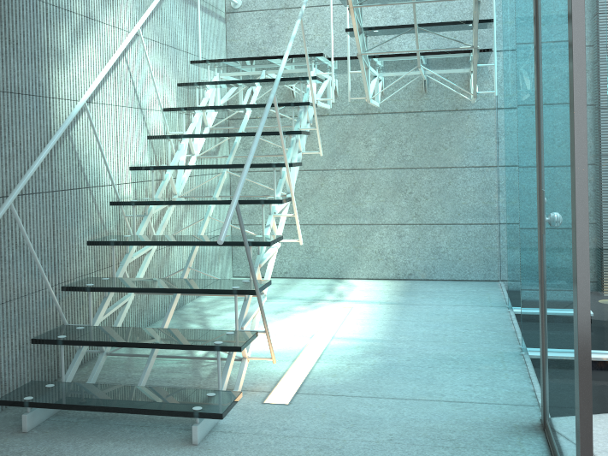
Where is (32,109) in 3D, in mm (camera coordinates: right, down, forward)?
(-1115, -485, 3029)

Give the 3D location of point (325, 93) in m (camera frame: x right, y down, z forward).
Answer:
(0.16, -0.99, 5.55)

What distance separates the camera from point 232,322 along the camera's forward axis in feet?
14.2

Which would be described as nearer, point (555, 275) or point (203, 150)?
point (555, 275)

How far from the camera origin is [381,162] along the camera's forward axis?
18.1ft

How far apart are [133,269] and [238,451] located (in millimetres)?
1785

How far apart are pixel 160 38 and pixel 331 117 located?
1.62m

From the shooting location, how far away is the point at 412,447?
2495mm

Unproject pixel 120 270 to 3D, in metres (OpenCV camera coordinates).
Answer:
(-0.82, 0.19, 3.38)

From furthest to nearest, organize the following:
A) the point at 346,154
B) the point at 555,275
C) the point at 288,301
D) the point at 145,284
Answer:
the point at 346,154 > the point at 288,301 > the point at 145,284 > the point at 555,275

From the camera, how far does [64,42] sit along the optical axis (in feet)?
10.8

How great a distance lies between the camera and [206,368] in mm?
3413

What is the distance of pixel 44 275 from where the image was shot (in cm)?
298

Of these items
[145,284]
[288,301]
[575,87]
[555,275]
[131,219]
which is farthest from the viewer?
[288,301]

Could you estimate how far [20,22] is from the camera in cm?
293

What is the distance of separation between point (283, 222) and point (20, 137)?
4.44 feet

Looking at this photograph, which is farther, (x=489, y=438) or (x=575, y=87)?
(x=489, y=438)

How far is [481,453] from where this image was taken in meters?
2.45

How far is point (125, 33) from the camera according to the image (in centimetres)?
390

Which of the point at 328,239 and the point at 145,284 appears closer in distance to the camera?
the point at 145,284

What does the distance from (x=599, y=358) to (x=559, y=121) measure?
1794 mm

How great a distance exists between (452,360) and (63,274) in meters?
1.77

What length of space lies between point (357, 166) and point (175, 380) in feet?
8.96
